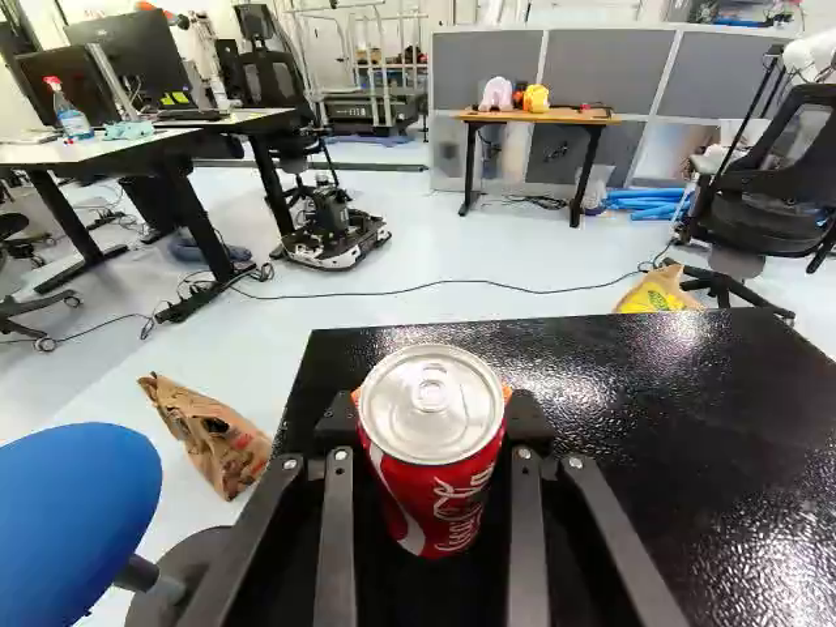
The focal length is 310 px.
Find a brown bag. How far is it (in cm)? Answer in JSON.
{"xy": [227, 450], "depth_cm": 82.6}
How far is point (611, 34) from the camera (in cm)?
208.0
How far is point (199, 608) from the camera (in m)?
0.08
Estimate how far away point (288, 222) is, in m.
2.06
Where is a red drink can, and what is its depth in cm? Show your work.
Location: (431, 404)
Edge pixels: (367, 451), (498, 451)
Span in the image = 498 − 367 = 131 px
True span ≈ 5.0 cm
Depth = focal length × true span ÷ span in the image = 310 × 5.0 ÷ 131 = 11.8 cm
